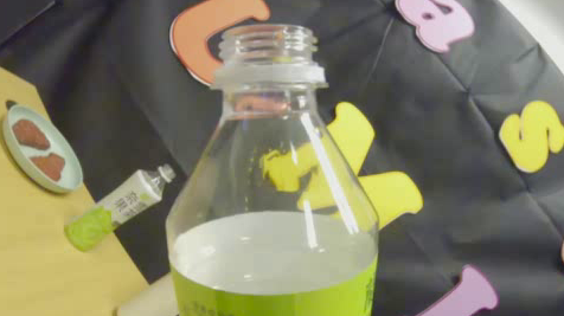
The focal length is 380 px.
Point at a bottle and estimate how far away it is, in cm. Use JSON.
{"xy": [275, 218], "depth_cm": 9.4}
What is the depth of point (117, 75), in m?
0.828
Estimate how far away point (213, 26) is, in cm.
87.3
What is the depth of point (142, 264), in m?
0.797
